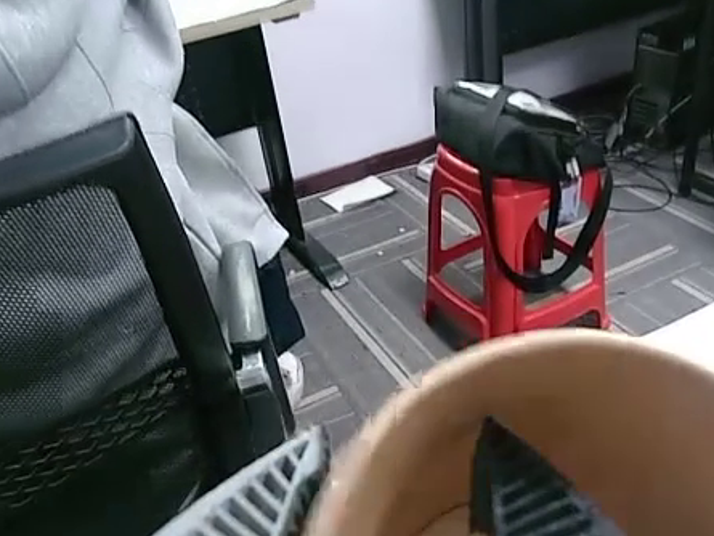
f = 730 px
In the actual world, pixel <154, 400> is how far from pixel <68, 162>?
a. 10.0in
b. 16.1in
a
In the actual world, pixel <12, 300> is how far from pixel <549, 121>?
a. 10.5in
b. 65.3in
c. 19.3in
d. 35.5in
d
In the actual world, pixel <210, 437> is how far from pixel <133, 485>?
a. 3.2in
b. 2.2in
a
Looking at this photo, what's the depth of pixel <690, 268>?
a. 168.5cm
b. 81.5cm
a
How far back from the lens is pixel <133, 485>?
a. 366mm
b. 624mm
b
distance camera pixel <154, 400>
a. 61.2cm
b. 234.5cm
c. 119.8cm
a
